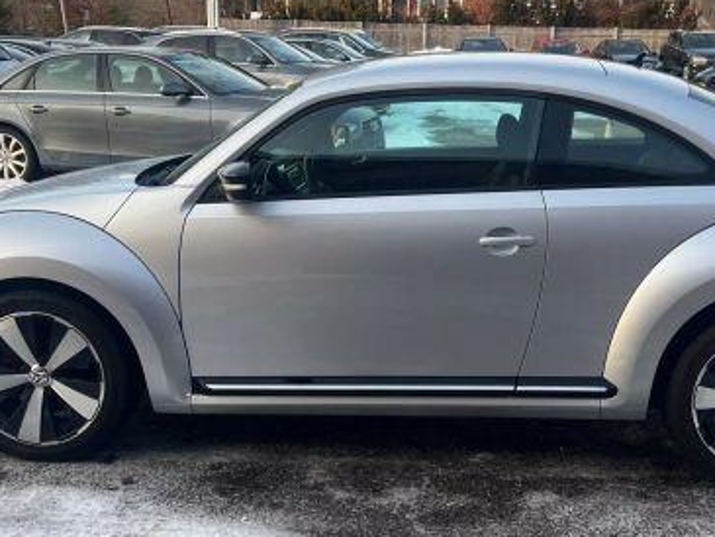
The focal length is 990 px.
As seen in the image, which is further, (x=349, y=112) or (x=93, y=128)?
(x=93, y=128)

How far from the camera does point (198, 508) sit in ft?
12.6

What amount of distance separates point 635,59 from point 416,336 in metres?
25.0

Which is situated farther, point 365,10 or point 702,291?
point 365,10

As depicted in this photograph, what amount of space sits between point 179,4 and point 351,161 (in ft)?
207

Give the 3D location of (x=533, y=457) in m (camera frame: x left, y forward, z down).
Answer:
(-0.75, 4.19, 0.80)

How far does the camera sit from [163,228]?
396cm

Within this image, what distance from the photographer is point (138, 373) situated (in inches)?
163

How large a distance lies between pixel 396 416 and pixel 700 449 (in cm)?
124

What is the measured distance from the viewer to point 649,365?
12.2ft

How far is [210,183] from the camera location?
13.0 ft

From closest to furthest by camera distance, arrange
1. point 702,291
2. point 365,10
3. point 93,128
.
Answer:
point 702,291 < point 93,128 < point 365,10

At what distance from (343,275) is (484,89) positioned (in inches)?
36.6

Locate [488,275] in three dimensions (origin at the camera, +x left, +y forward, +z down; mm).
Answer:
(-502, 3750, 26)

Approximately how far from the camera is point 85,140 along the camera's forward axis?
440 inches

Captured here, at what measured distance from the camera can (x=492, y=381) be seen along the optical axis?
3858mm

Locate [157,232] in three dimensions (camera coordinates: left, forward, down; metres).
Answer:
(0.78, 3.96, -0.14)

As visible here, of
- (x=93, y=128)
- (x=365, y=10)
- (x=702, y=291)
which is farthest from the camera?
(x=365, y=10)

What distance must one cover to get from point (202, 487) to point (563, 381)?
1484 mm

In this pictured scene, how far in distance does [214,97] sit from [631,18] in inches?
1637

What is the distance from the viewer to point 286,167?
158 inches

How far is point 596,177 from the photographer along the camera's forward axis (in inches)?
148
